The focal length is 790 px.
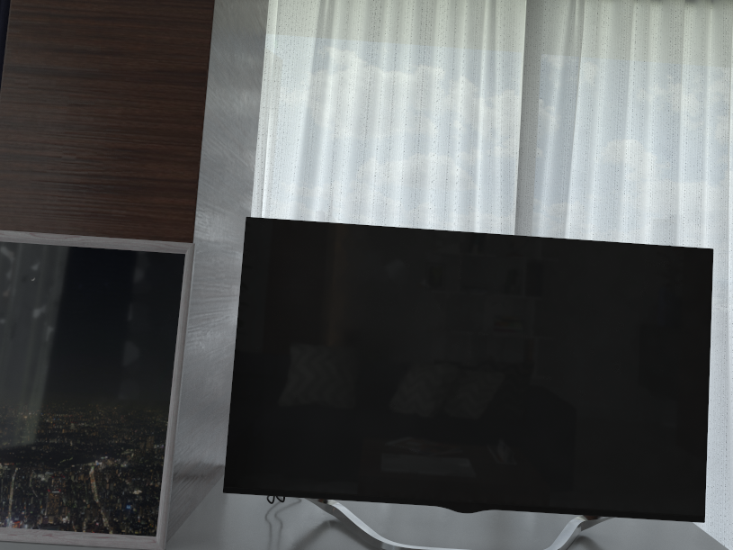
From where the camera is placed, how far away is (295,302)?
2.07 m

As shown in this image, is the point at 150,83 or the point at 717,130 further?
the point at 717,130

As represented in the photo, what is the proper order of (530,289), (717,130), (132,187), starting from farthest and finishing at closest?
1. (717,130)
2. (530,289)
3. (132,187)

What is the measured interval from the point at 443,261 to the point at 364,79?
5.19 feet

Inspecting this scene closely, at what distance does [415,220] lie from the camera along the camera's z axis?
3.38m

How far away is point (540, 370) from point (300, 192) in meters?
1.63

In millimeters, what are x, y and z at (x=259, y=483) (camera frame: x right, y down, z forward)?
(-269, 526, 2067)

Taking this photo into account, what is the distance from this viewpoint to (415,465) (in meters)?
2.06

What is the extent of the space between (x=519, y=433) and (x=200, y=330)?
864 millimetres

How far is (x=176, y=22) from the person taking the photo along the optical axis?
6.36 ft

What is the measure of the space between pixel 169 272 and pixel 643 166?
2267 millimetres

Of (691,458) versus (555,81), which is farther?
(555,81)

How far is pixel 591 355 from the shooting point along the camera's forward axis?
2059 mm

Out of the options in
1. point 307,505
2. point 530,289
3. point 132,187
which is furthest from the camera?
point 307,505

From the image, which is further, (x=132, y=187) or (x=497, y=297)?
(x=497, y=297)

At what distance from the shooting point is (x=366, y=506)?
2.34 meters

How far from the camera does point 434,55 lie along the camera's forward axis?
3.47 metres

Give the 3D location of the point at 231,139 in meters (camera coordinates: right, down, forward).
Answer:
(-0.39, -0.39, 2.29)

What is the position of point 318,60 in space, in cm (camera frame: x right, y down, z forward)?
(-21, -93, 339)

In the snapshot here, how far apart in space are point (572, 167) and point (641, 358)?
155cm

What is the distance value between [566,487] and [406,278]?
67 centimetres

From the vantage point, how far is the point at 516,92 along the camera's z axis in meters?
3.42

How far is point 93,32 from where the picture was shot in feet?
6.37
